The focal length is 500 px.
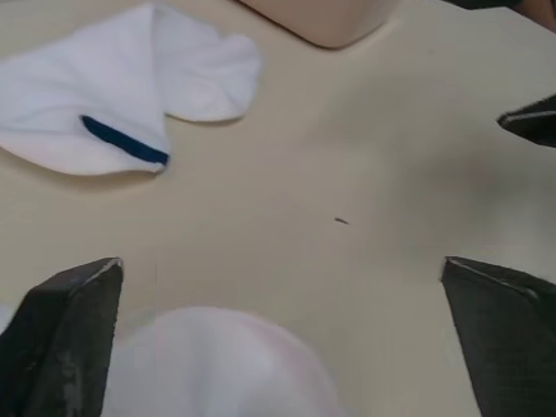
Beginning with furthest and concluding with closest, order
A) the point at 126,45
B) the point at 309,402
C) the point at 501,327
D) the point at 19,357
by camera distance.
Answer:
the point at 126,45
the point at 309,402
the point at 501,327
the point at 19,357

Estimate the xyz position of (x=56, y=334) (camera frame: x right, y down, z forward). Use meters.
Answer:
(-0.030, 0.017, 0.065)

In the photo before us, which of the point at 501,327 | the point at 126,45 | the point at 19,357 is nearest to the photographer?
the point at 19,357

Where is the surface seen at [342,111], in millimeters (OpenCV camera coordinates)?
(38, -58, 310)

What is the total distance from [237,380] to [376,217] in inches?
4.56

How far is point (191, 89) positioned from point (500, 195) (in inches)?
7.23

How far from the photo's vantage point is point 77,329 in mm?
72

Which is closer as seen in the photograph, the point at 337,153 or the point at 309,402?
the point at 309,402

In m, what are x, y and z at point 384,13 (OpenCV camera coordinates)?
(0.084, -0.156, 0.416)

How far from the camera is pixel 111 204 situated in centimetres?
20.0

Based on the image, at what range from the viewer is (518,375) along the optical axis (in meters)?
0.078

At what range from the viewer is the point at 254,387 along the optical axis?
0.538 ft

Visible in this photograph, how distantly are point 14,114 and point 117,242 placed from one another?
78 millimetres

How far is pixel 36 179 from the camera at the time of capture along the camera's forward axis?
196 mm

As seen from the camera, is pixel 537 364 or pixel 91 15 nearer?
pixel 537 364

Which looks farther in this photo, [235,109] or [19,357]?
[235,109]

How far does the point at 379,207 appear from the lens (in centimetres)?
25.4

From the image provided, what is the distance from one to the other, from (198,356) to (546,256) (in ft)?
0.653

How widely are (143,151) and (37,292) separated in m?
0.153

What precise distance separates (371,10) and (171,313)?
0.293 metres

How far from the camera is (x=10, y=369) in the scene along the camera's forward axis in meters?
0.060

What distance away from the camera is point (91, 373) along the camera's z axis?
0.251 feet

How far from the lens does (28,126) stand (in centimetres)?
20.7
